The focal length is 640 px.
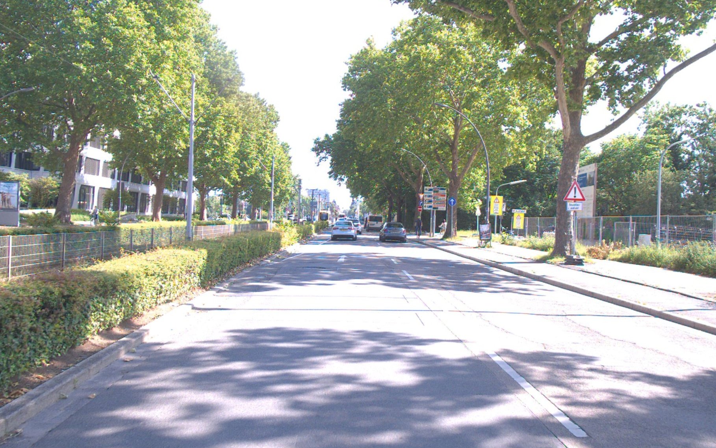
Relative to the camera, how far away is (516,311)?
1092cm

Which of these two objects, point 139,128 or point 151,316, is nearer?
point 151,316

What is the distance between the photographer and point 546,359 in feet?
23.3

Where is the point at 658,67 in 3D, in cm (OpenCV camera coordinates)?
(1192, -592, 2518)

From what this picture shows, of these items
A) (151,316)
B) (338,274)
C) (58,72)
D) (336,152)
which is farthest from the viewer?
(336,152)

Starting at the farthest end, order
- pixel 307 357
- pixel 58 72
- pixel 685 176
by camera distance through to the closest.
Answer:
1. pixel 685 176
2. pixel 58 72
3. pixel 307 357

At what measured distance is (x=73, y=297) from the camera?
21.1ft

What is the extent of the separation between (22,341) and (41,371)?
52cm

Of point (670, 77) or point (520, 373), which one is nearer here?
point (520, 373)

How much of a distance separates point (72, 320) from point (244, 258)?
11779mm

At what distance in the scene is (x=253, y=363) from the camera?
21.9 ft

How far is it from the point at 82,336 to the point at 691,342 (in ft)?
26.0

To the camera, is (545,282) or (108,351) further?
(545,282)

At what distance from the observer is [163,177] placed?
76.6 meters

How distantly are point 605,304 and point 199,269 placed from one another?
819 cm

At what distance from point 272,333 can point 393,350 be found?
1.67m

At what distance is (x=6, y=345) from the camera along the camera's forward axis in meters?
5.15

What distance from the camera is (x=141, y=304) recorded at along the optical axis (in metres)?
8.77

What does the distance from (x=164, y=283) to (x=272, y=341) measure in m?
2.81

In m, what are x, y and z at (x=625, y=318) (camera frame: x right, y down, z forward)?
(4.60, 1.55, 10.94)

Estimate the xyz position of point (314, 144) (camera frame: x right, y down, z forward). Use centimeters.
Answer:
(-532, -918, 7733)

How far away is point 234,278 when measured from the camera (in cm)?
1470

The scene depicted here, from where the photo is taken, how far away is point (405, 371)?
6337 mm
